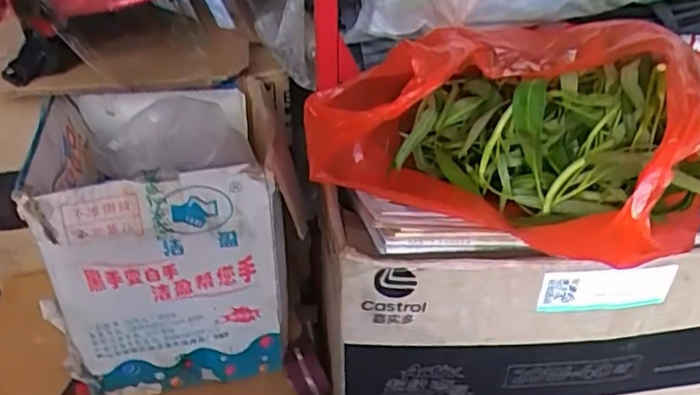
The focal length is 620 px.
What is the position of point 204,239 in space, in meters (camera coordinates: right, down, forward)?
(-0.126, 0.036, 0.536)

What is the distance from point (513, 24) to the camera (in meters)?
0.630

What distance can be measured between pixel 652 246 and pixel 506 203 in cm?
16.3

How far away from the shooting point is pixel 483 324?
489 millimetres

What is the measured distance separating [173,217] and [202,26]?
235mm

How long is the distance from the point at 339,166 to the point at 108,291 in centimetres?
24.3

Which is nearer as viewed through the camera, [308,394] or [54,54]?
[308,394]

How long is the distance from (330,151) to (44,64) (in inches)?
15.90

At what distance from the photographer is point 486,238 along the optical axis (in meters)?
0.462

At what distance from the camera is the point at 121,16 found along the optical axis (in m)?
0.619

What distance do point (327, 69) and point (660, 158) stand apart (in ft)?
1.266

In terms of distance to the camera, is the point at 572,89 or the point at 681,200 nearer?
the point at 681,200

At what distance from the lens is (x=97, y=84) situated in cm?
65.4

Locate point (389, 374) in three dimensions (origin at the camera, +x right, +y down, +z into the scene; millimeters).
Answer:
(34, 149, 520)

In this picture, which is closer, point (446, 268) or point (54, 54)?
point (446, 268)

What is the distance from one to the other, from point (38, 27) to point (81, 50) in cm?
6.6

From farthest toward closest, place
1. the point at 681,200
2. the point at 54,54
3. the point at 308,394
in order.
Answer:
the point at 54,54
the point at 308,394
the point at 681,200

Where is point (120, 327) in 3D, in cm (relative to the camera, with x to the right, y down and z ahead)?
(-21.2, 12.0, 57.0)

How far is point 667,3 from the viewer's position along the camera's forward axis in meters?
0.632

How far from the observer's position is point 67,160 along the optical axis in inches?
23.82

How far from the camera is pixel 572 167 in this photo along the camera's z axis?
45.0cm

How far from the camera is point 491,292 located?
47.0 centimetres

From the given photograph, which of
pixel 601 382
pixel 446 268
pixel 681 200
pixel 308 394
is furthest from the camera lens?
pixel 308 394
